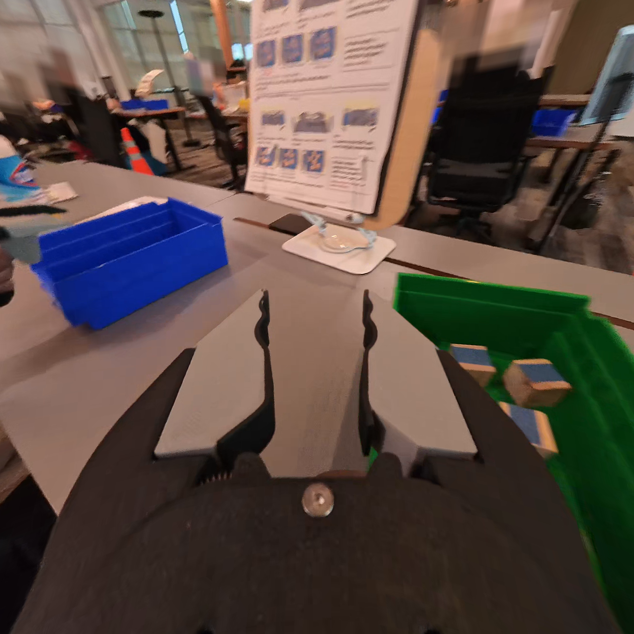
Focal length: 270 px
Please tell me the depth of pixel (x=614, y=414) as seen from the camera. Pixel (x=614, y=414) sits about 23.7 cm away.
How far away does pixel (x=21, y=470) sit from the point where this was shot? I'd say 101.0 cm.
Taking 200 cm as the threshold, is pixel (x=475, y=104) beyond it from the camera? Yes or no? no
